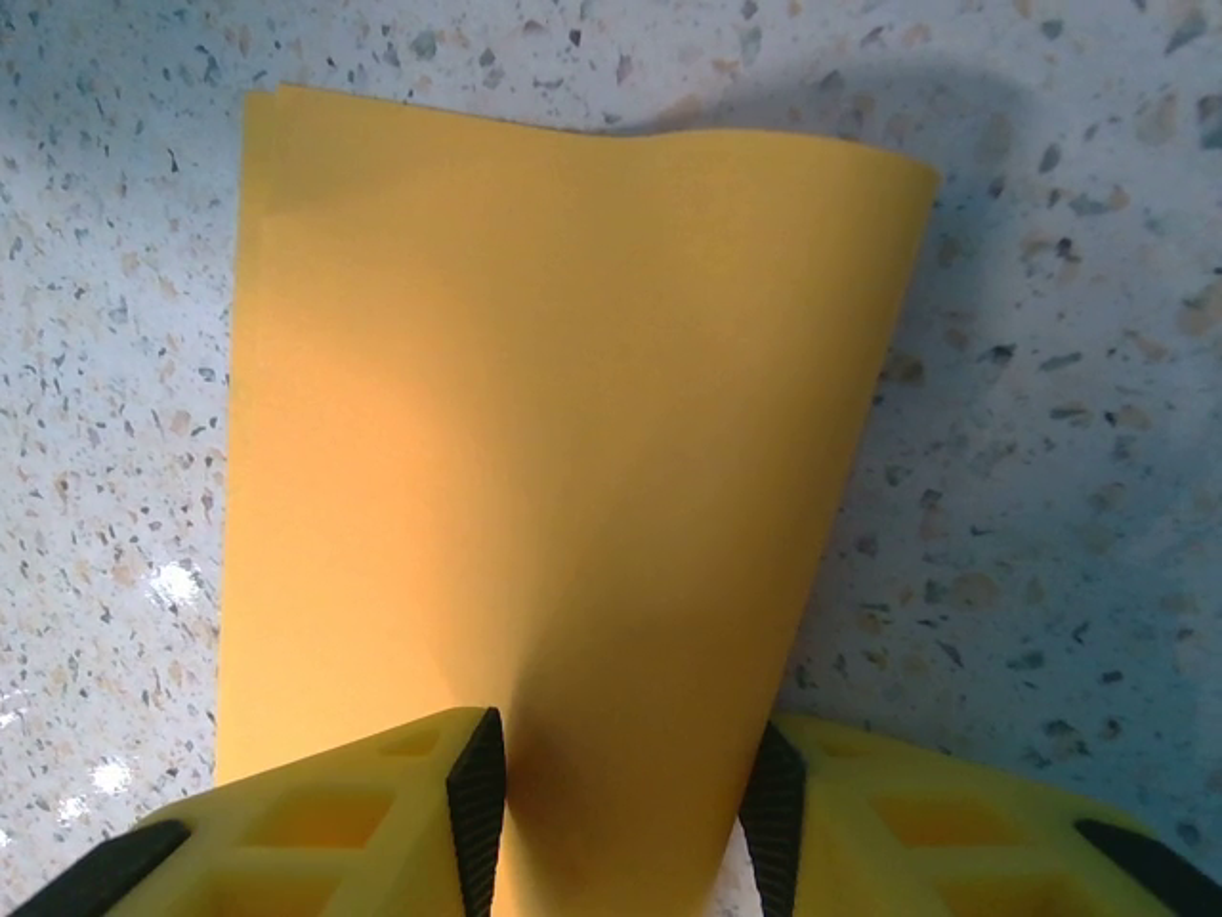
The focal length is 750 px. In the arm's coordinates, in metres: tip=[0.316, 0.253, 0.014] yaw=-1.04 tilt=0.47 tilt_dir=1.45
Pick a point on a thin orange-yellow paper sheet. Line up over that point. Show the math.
Thin orange-yellow paper sheet: pixel (554, 373)
Going straight down, the gripper lands at: (625, 744)
Offset right in the image ≈ -0.009 m
Offset up in the image ≈ 0.047 m
Image right, in the arm's axes = (cos(yaw), sin(yaw)) = (cos(-1.04), sin(-1.04)) = (0.506, -0.862)
Image up, in the arm's axes = (-sin(yaw), cos(yaw)) = (0.862, 0.506)
Move = offset right × image right + offset up × image up = -0.009 × (0.506, -0.862) + 0.047 × (0.862, 0.506) = (0.036, 0.032) m
Target = tip + move = (0.316, 0.253) + (0.036, 0.032) = (0.352, 0.285) m
Length of the move = √(0.036² + 0.032²) = 0.048 m
Lined up to begin with (within 0.02 m)? 0.048 ≥ 0.02, so no
